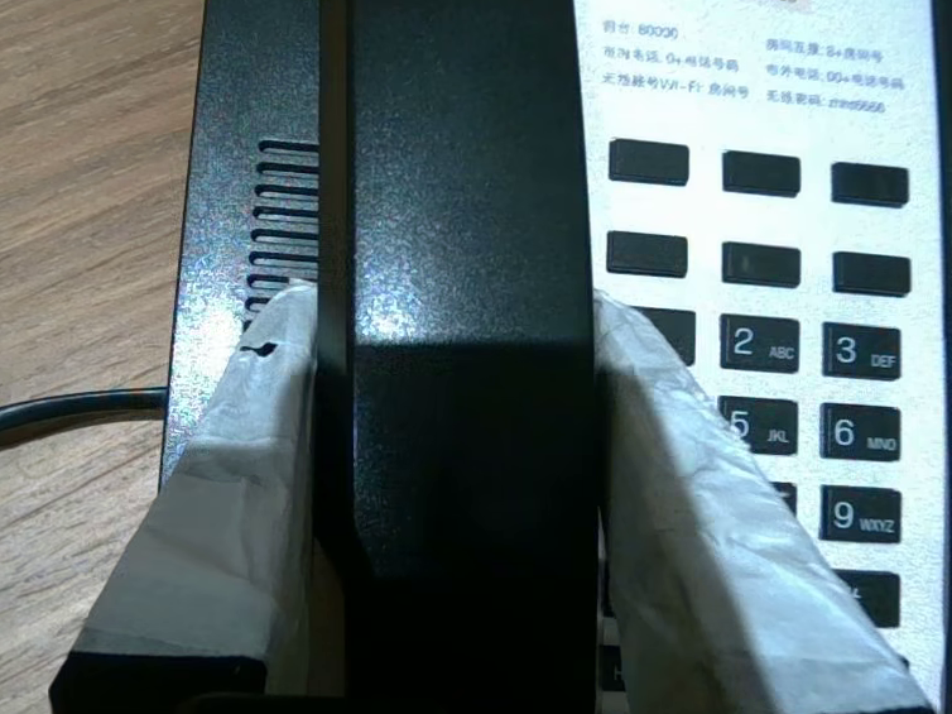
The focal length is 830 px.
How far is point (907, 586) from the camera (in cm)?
15.7
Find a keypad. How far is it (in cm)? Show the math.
Position in the image: (763, 271)
Edge pixels: (722, 261), (799, 268)
Apparent span = sqrt((799 - 722)^2 + (268 - 261)^2) = 77 px
True span ≈ 1.6 cm
Distance = focal length * true span / apparent span = 830 * 1.6 / 77 = 17.2 cm
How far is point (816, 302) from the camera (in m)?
0.16
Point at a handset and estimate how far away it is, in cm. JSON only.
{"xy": [460, 207], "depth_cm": 9.7}
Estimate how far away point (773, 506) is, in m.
0.07
